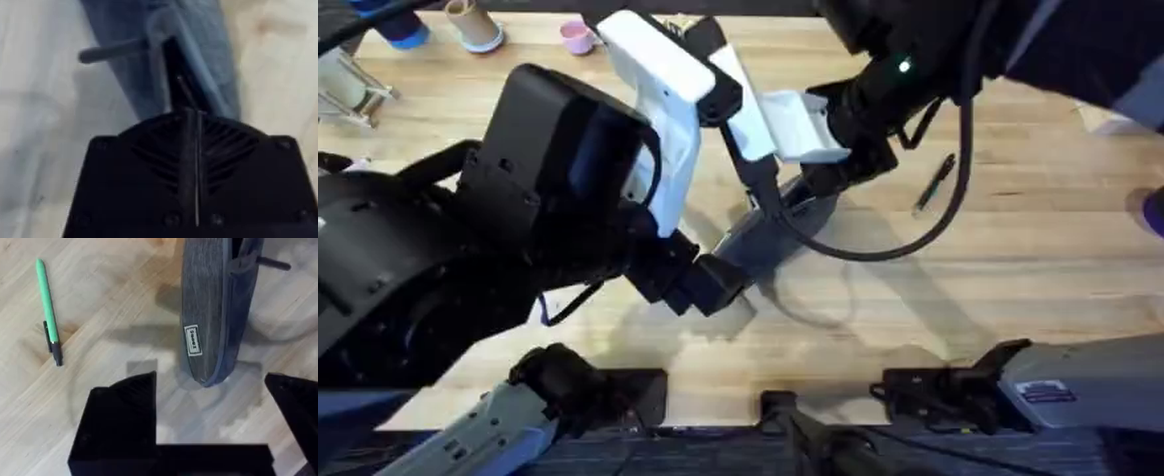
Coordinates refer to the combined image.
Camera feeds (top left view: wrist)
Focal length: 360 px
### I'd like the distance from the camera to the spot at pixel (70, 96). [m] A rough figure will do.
~0.31 m.

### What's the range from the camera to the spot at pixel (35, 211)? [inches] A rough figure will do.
~14 in.

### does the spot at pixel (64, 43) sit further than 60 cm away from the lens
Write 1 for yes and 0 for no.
0

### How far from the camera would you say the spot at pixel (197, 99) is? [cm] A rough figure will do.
~23 cm.

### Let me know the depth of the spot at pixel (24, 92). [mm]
~304 mm.

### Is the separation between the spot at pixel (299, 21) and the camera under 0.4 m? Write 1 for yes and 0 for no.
1

